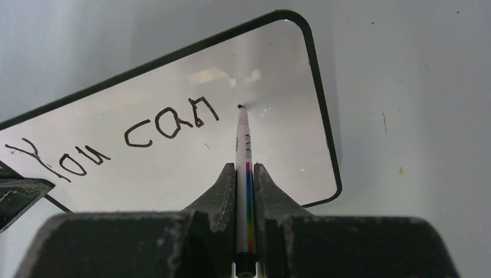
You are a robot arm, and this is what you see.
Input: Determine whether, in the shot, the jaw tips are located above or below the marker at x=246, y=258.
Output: In the shot, the jaw tips are above the marker at x=246, y=258.
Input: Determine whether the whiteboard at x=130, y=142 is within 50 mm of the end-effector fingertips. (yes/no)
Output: no
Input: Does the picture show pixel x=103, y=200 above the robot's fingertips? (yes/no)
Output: No.
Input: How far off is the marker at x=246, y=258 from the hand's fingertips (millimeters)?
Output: It measures 70 mm.
